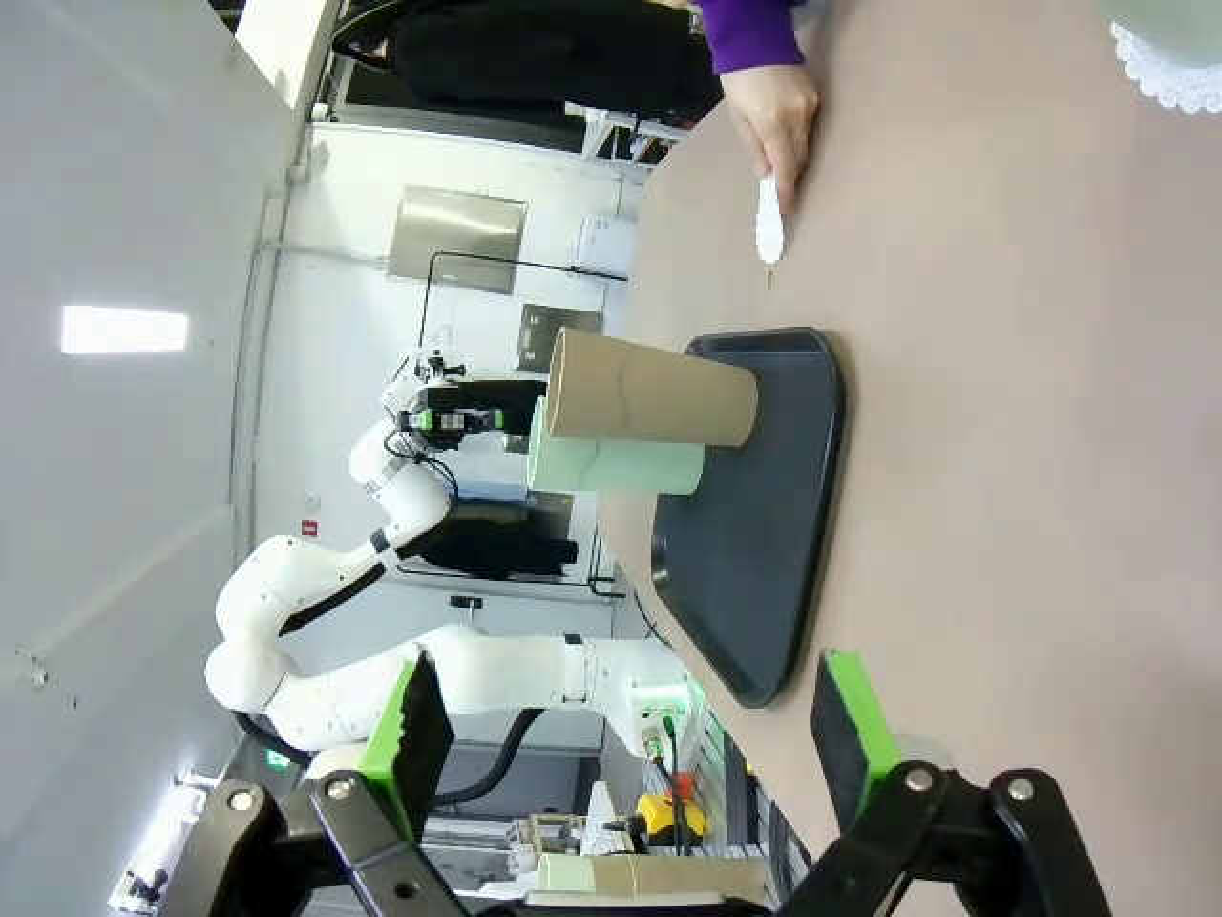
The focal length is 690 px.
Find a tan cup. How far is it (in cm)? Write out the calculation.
Position in the image: (613, 390)
Edge pixels: (650, 440), (655, 348)
Apparent size = √((655 - 650)² + (440 - 348)²) = 92 px
Actual size ≈ 7.0 cm
Distance = focal length × actual size / apparent size = 690 × 7.0 / 92 = 52.5 cm
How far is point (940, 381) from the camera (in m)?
0.315
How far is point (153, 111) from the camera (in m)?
2.025
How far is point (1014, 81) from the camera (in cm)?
25.3
